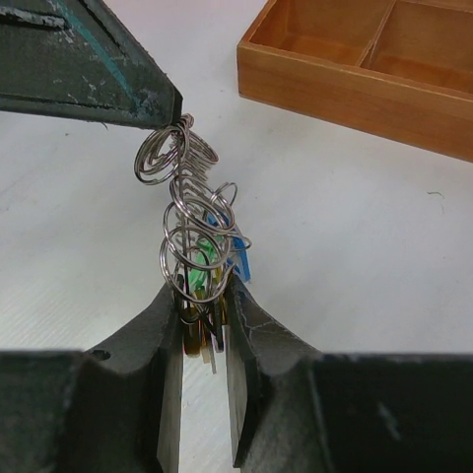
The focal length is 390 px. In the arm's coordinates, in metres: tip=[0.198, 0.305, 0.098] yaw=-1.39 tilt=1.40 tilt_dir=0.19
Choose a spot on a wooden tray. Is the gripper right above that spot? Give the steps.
Wooden tray: pixel (426, 74)
Spot straight below the gripper: (206, 281)
Error right in the picture ≈ 0.169 m
Error up in the picture ≈ 0.205 m
Picture right, in the arm's axes = (cos(yaw), sin(yaw)) = (cos(-1.39), sin(-1.39)) = (0.180, -0.984)
Picture up, in the arm's axes = (-sin(yaw), cos(yaw)) = (0.984, 0.180)
Move = error right × picture right + error up × picture up = 0.169 × (0.180, -0.984) + 0.205 × (0.984, 0.180) = (0.232, -0.129) m
Target = tip + move = (0.198, 0.305) + (0.232, -0.129) = (0.430, 0.176) m
Length of the move = √(0.232² + (-0.129)²) = 0.265 m
Lined up (within 0.02 m)? 0.265 ≥ 0.02, so no
